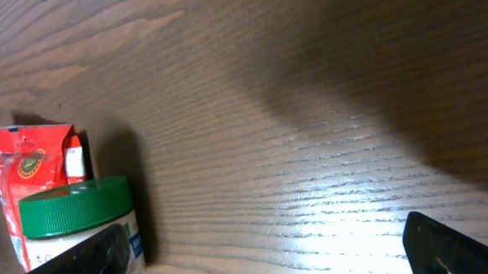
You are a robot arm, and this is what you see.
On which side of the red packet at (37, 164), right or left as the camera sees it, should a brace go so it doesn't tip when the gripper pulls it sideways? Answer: Right.
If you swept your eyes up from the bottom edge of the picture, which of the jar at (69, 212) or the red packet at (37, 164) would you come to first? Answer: The jar.
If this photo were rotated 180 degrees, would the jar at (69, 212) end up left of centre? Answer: No.
